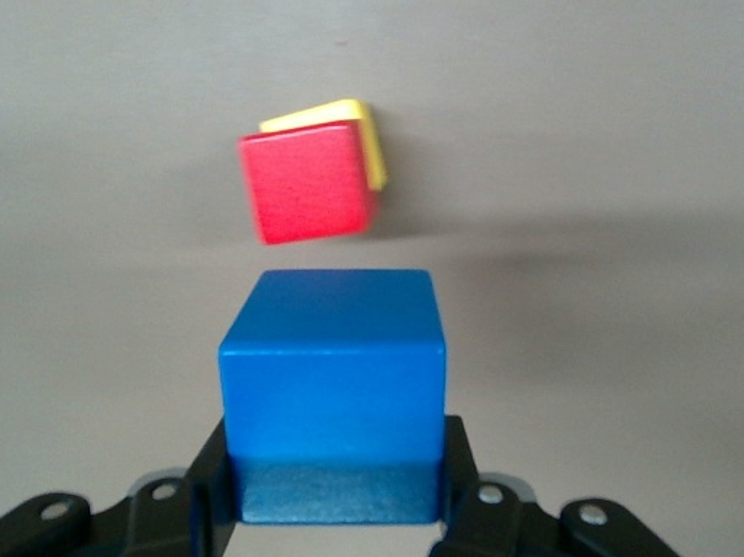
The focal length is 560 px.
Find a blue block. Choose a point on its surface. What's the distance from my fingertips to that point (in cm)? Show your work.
Where the fingertips would meet: at (346, 445), depth ≈ 16.4 cm
Blue block: at (332, 363), depth ≈ 12.9 cm
Forward = object depth - fingertip depth = 12.9 - 16.4 = -3.5 cm
Right of the fingertips ≈ -0.1 cm
Down from the fingertips ≈ -3.2 cm
Distance = √(forward² + right² + down²) = √((-3.5)² + (-0.1)² + (-3.2)²) = 4.7 cm
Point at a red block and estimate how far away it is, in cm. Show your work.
Pixel: (303, 173)
Opposite edges: (249, 192), (366, 174)
Size in the image = √((366 - 249)² + (192 - 174)²) = 118 px
Actual size ≈ 5.1 cm
Depth = focal length · actual size / size in the image = 560 · 5.1 / 118 = 24.2 cm
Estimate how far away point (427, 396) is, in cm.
13.1
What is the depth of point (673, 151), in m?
0.317
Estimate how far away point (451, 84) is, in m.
0.322
